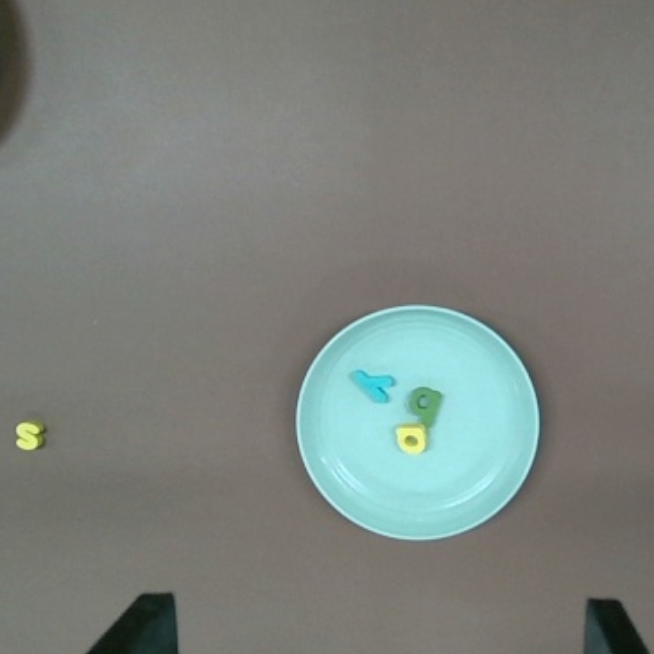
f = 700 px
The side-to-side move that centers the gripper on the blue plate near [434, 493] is 0.6 inches to the right.
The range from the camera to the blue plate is 23.5 inches.
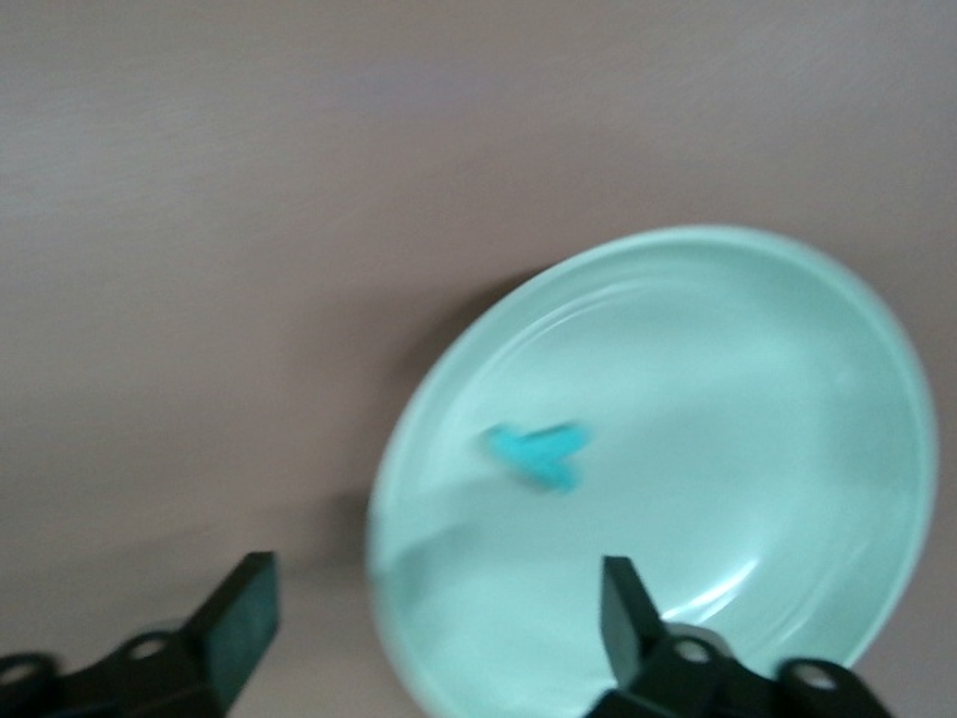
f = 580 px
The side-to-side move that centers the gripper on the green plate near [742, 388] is 4.1 inches to the right.
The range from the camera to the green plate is 8.2 inches.
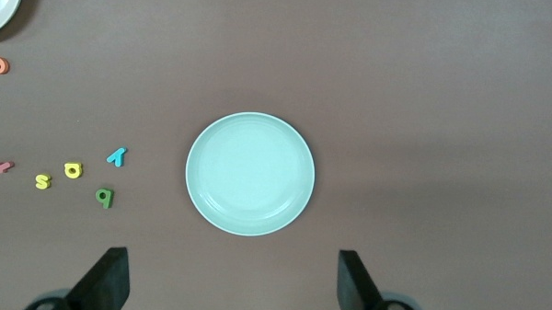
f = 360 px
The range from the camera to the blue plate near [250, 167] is 22.2 inches.
